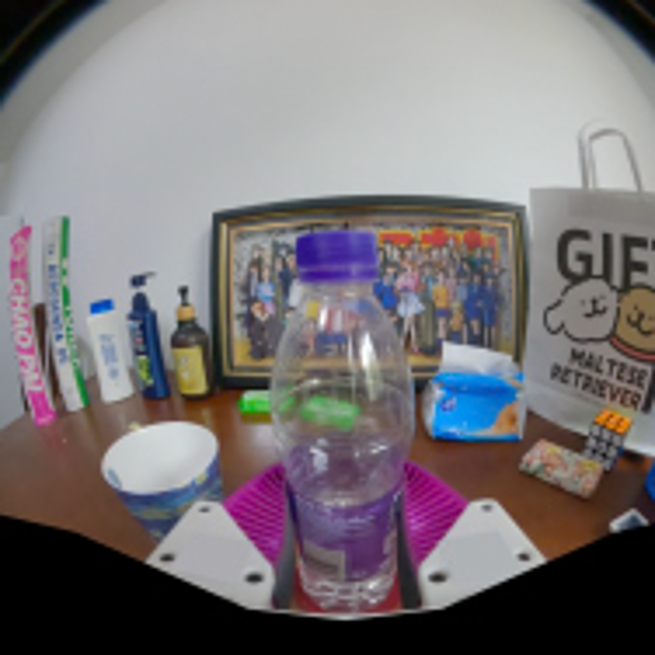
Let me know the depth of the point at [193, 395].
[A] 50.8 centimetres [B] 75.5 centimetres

[A]

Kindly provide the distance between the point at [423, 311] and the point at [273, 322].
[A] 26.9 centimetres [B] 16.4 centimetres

[A]

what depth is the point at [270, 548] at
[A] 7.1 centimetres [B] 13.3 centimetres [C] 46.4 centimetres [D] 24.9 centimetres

[A]

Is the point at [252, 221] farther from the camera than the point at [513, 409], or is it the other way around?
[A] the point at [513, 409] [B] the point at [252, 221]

[B]

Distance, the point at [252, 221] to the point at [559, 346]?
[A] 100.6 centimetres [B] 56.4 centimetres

[B]

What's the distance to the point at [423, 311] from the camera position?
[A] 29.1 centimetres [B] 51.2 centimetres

[B]

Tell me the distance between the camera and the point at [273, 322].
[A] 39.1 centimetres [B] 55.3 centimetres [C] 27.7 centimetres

[B]

